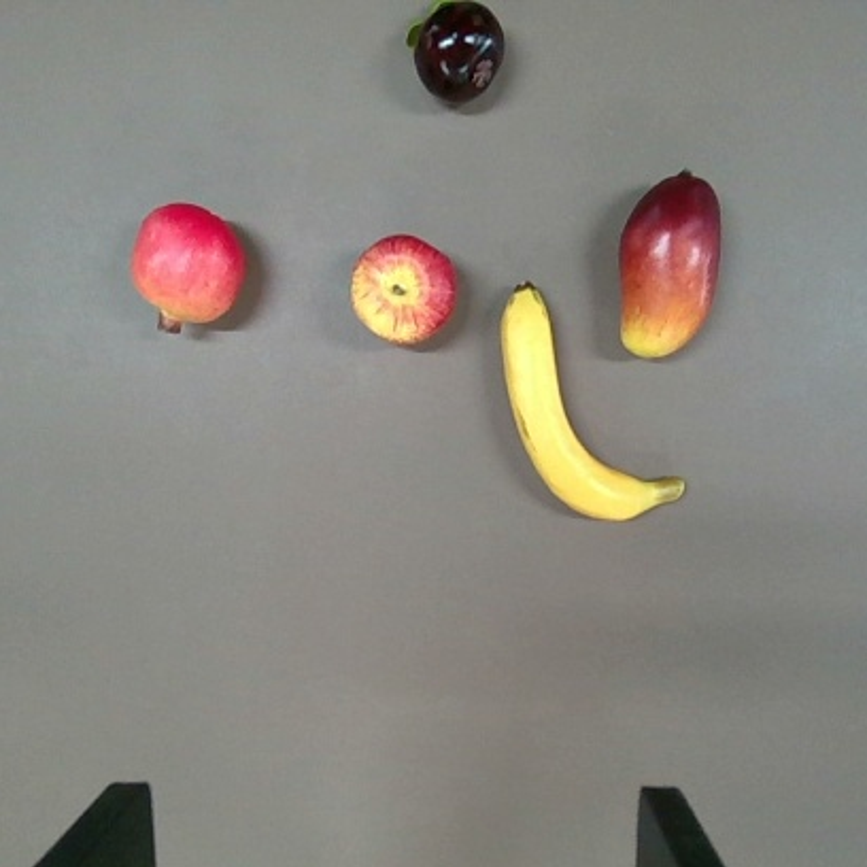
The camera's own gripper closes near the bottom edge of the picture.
[request] Ignoring left-right and up-down, how far ahead of the fingers along the approach axis is the banana near (562, 417) in millimetres? No need to be exact.
[reply] 430 mm
[request] Forward distance along the approach axis, fingertips to the apple near (402, 290) in millimetres? No need to be exact.
[reply] 401 mm
[request] Gripper-to-banana near (562, 417) alignment offset, please. Give it in millimetres. No need to be exact.
[reply] 91 mm to the right, then 97 mm up
[request] How far is the apple near (402, 290) displaced vertically from the end effector's aim, in the end effector frame in millimetres? No need to be exact.
[reply] 180 mm up
